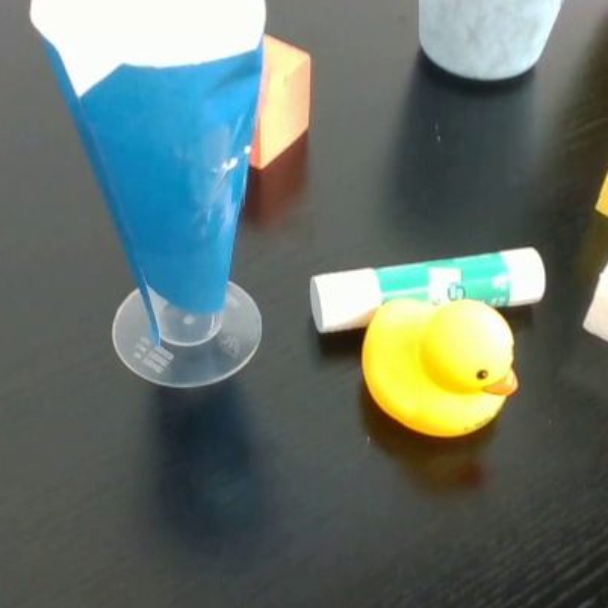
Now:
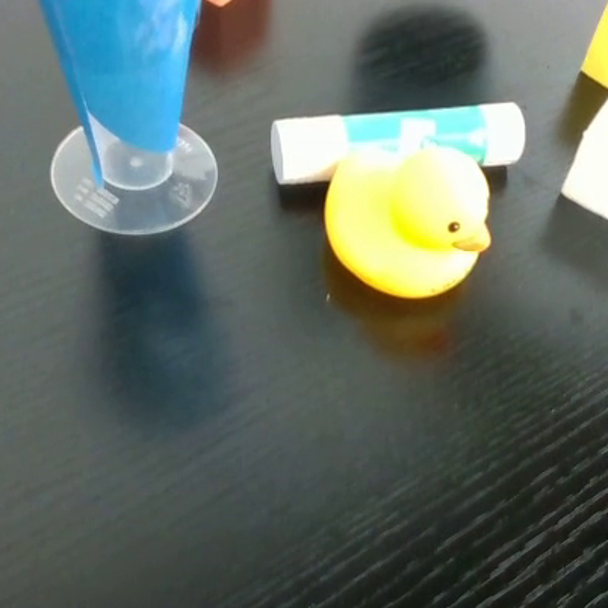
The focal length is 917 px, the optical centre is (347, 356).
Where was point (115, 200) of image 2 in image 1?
[170, 356]
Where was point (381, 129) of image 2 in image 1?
[411, 278]
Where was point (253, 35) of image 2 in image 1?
[291, 194]
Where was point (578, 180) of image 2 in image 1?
[598, 318]
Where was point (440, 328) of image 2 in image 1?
[475, 465]
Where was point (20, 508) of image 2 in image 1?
out of view
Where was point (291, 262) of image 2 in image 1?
[332, 406]
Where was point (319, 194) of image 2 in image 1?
[357, 341]
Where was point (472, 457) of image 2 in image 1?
[511, 592]
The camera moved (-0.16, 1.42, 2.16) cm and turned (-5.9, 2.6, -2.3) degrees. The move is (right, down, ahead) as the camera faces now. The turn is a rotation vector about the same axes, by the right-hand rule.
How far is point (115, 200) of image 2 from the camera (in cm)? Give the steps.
Same point in image 1: (170, 356)
Lens distortion: small
Corrected for the turn = (170, 356) rotated by (5.9, -2.6, 2.3) degrees = (127, 253)
Disparity in y = 253 - 200 = 53 px
Pixels from centre = 253 - 356 = -103 px
Depth = (focal length * move down - pixels from centre * move ahead) / disparity = (917 * 1.42 - (-103) * 2.16) / 53 = (1302.14 - (-222.48)) / 53 = 1524.62 / 53 = 28.8 cm
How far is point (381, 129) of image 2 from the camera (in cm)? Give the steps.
Same point in image 1: (411, 278)
Lens distortion: small
Corrected for the turn = (411, 278) rotated by (5.9, -2.6, 2.3) degrees = (375, 184)
Disparity in y = 184 - 129 = 55 px
Pixels from centre = 184 - 356 = -172 px
Depth = (focal length * move down - pixels from centre * move ahead) / disparity = (917 * 1.42 - (-172) * 2.16) / 55 = (1302.14 - (-371.52)) / 55 = 1673.66 / 55 = 30.4 cm
